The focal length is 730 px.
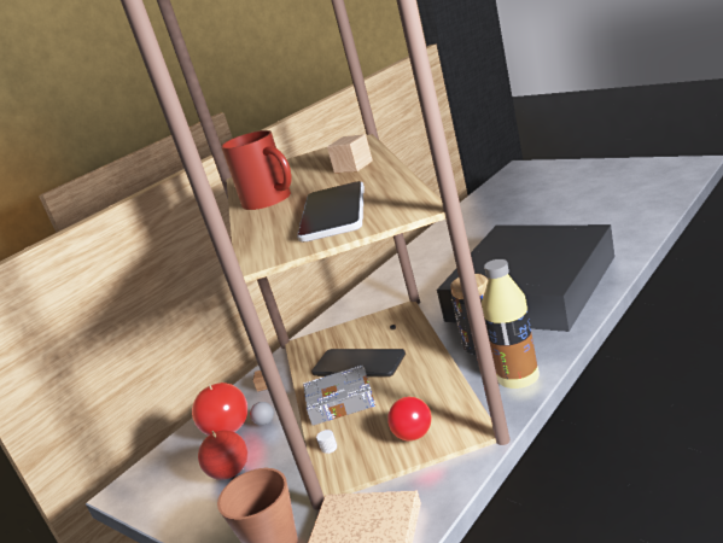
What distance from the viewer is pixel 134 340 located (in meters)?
1.26

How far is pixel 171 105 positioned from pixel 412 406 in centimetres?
47.1

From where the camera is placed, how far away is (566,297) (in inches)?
42.71

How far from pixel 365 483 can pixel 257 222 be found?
13.80 inches

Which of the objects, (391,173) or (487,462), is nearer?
(487,462)

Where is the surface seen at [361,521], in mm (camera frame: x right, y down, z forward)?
(0, 283, 824)

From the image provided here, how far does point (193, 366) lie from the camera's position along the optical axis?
1.35 meters

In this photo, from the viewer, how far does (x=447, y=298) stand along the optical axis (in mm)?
1196

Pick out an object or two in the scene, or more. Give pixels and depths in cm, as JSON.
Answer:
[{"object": "bottle", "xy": [508, 328], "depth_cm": 96.7}, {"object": "phone", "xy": [357, 357], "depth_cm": 116.1}, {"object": "cup", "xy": [264, 527], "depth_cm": 79.9}, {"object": "box", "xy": [338, 395], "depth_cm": 104.1}]

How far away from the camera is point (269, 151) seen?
93.5cm

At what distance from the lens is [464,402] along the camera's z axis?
99.8 centimetres

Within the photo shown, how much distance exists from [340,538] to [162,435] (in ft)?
1.98

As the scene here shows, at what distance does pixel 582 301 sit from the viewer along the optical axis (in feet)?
3.75

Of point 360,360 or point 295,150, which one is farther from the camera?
point 295,150

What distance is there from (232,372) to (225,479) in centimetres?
44.7

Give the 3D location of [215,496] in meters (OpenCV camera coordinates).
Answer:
(-0.193, 0.298, 0.966)

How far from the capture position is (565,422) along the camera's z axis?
2174 mm
